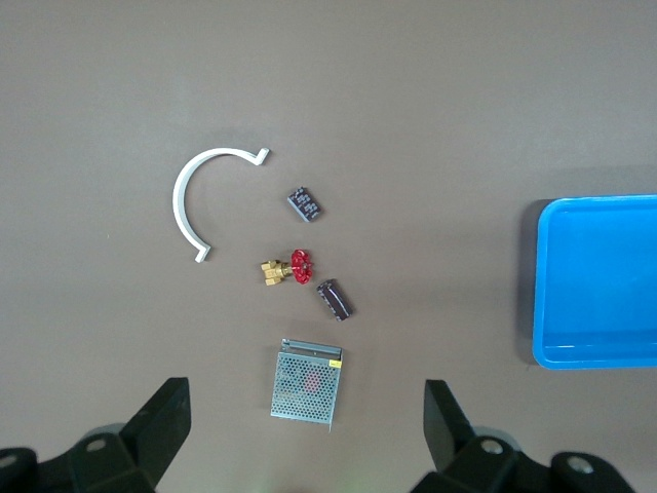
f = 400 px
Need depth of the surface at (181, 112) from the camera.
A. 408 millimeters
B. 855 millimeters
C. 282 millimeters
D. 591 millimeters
D.
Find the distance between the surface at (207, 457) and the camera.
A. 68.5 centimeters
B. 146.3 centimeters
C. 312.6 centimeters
A.
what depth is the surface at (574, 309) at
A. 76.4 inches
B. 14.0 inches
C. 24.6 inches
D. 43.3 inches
C.
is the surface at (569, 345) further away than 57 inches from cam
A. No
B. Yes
A.
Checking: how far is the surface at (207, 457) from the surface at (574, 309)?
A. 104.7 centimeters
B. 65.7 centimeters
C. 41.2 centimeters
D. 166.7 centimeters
B.
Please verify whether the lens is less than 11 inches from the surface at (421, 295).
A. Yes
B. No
B.
